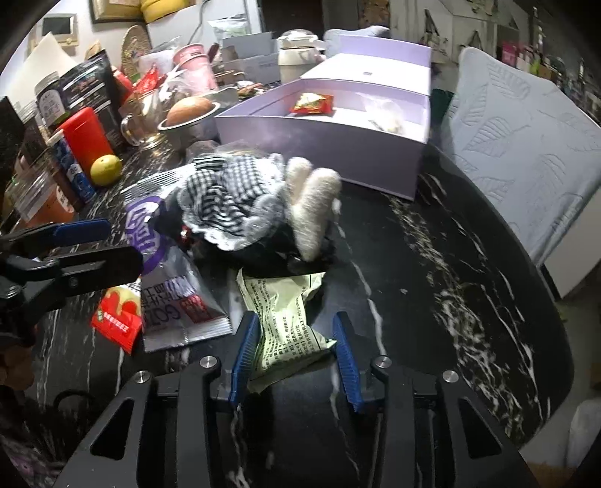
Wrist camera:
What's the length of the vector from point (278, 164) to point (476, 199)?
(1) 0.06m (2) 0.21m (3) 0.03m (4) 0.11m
(2) 0.21m
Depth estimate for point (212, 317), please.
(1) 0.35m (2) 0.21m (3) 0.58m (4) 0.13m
(4) 0.13m
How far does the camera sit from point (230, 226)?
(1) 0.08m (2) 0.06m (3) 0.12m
(3) 0.12m
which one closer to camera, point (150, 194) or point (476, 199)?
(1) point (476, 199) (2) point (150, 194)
(2) point (150, 194)
